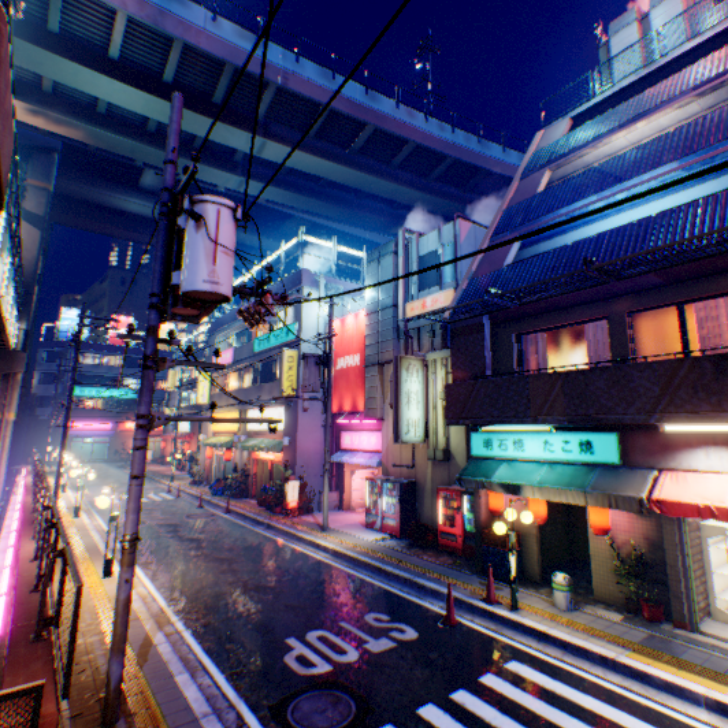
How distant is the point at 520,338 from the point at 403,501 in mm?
8130

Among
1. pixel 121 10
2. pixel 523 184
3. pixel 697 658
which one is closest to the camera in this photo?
pixel 697 658

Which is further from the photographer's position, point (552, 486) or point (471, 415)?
point (471, 415)

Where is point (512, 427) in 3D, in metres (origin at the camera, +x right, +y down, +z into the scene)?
(3.97, 1.66, 11.58)

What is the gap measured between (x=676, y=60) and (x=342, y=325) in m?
17.0

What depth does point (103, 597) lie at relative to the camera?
1114 cm

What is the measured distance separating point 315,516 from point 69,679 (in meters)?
16.6

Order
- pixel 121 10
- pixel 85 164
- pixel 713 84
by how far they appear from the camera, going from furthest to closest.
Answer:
1. pixel 85 164
2. pixel 121 10
3. pixel 713 84

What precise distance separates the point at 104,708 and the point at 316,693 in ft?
10.0

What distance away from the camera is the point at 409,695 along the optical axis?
7330mm

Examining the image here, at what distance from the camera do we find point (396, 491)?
17.4 metres

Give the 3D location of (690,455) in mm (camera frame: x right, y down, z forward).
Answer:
(6696, 1840, 8797)

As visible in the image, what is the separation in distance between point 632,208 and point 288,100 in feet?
77.4

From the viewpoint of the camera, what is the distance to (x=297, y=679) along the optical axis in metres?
7.86

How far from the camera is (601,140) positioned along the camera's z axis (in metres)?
13.9

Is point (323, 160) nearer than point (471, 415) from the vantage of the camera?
No

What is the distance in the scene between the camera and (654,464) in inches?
367

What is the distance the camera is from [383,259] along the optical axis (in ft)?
66.9

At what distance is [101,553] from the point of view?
15071mm

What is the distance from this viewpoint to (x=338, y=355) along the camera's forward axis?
2321 centimetres

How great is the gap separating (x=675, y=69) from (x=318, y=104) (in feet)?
66.4

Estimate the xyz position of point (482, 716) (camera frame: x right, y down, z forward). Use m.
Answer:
(1.80, 5.29, 6.78)

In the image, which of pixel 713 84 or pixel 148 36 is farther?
pixel 148 36
